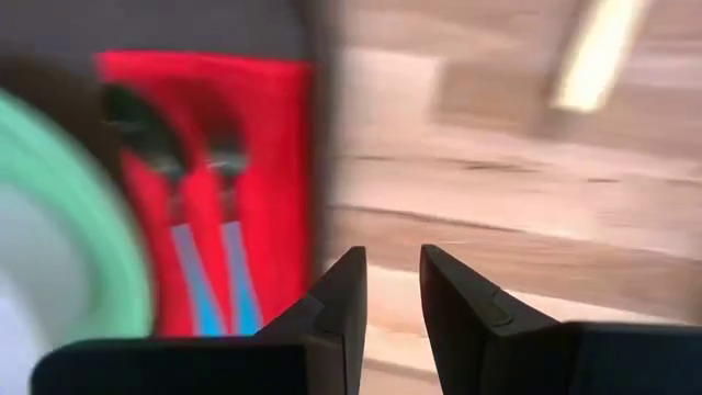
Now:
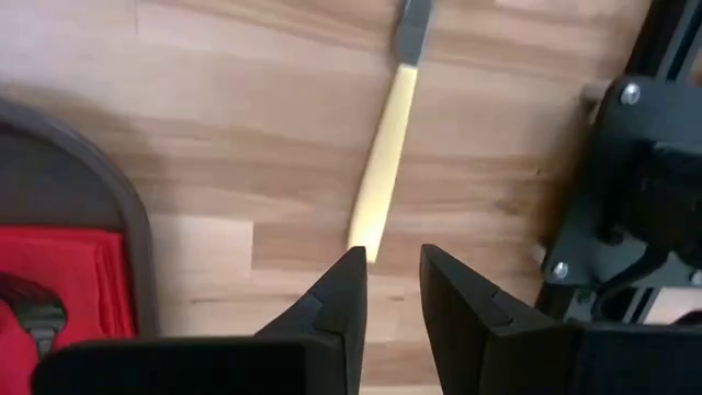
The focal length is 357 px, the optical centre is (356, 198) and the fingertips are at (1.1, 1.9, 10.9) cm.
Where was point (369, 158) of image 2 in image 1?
out of view
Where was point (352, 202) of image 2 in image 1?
[564, 38]
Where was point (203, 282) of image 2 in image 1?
[375, 135]
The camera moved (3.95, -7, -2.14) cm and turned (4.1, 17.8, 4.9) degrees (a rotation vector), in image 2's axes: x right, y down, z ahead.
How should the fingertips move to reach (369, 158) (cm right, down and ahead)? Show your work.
Match in image 1: out of view, so can't triangulate
Depth by eye ≈ 20.0 cm
Right of the camera = (x − centre x) × depth / focal length = (369 − 356) × 20.0 / 357 = 0.7 cm
Down from the camera = (y − centre y) × depth / focal length = (158 − 198) × 20.0 / 357 = -2.2 cm
From the fingertips = (right, down, depth) − fingertips = (0.7, -2.2, 20.0) − (1.1, 1.9, 10.9) = (-0.4, -4.1, 9.1) cm
Between the fingers? no
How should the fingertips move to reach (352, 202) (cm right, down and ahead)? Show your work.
Match in image 1: (564, 38)
Lens distortion: small
With the camera's turn undone = (564, 38) rotated by (-4.1, -17.8, -4.9) degrees = (420, 73)
Parallax in y = 73 − 202 = -129 px
Pixels from centre = 73 − 198 = -125 px
Depth = (focal length × move down − pixels from centre × move ahead) / parallax = (357 × (-7) − (-125) × (-2.14)) / (-129) = (-2499 − 267.5) / (-129) = -2766.5 / (-129) = 21.4 cm
Right of the camera = (x − centre x) × depth / focal length = (352 − 356) × 21.4 / 357 = -0.2 cm
Down from the camera = (y − centre y) × depth / focal length = (202 − 198) × 21.4 / 357 = 0.2 cm
From the fingertips = (right, down, depth) − fingertips = (-0.2, 0.2, 21.4) − (1.1, 1.9, 10.9) = (-1.3, -1.7, 10.5) cm
Between the fingers? no
